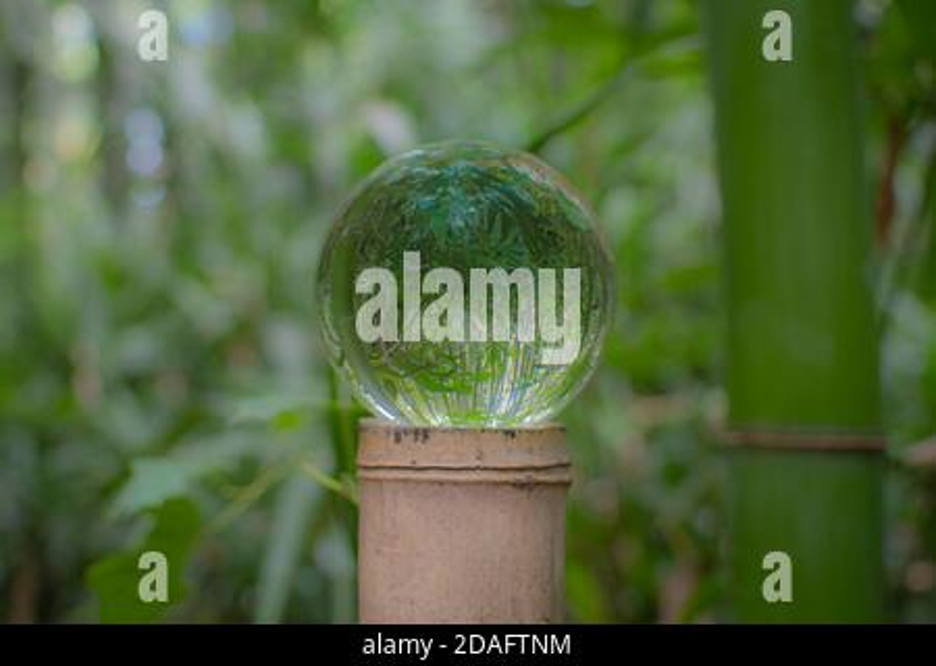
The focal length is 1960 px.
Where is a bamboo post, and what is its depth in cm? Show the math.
Location: (462, 523)
Endpoints: (360, 519), (564, 529)
Apparent size = √((564 − 360)² + (529 − 519)²) = 204 px
Real size ≈ 5.4 cm
Distance = focal length × real size ÷ apparent size = 1960 × 5.4 ÷ 204 = 51.9 cm
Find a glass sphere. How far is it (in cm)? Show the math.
Location: (464, 288)
Endpoints: (321, 261), (608, 315)
Apparent size = √((608 − 321)² + (315 − 261)²) = 292 px
Real size ≈ 8.1 cm
Distance = focal length × real size ÷ apparent size = 1960 × 8.1 ÷ 292 = 54.4 cm
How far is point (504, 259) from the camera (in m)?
0.545
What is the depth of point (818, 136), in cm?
61.9
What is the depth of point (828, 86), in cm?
62.3
